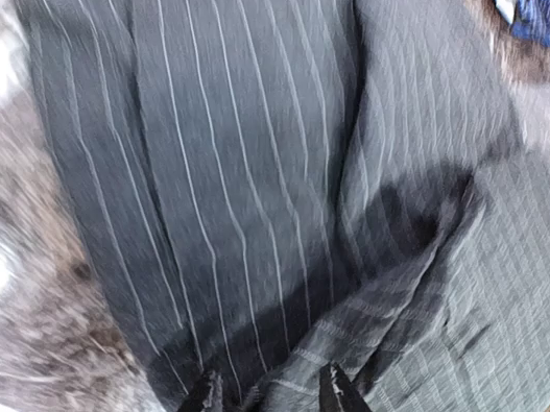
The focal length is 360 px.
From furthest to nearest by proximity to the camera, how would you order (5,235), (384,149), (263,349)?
(384,149) > (263,349) > (5,235)

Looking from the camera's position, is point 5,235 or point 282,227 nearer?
point 5,235

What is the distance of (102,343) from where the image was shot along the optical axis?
0.372 feet

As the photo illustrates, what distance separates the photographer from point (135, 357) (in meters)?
0.118

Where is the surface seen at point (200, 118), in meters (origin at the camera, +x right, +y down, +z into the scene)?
(-0.028, -0.034, 0.133)

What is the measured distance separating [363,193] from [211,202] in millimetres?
66

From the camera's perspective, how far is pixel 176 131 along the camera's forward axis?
5.08 inches

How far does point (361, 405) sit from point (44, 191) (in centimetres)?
11.8

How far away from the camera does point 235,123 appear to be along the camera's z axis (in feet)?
0.452

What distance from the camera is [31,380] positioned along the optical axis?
0.329 feet

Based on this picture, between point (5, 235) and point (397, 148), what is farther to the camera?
point (397, 148)

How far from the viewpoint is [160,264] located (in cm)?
12.4

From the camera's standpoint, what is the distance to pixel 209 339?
129 mm

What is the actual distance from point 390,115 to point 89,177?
5.21 inches

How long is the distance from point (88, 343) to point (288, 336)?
0.078 meters

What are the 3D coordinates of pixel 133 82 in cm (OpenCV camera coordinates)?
(-5.4, -4.6, 12.3)

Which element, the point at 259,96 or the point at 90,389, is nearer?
the point at 90,389

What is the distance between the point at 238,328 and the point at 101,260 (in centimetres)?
5.8

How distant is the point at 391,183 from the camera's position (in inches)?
6.26

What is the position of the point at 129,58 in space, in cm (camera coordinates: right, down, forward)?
(-5.6, -5.6, 12.2)

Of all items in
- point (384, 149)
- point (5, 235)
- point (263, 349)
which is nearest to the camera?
point (5, 235)

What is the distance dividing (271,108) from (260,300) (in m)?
0.078

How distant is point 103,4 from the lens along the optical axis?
11.8cm
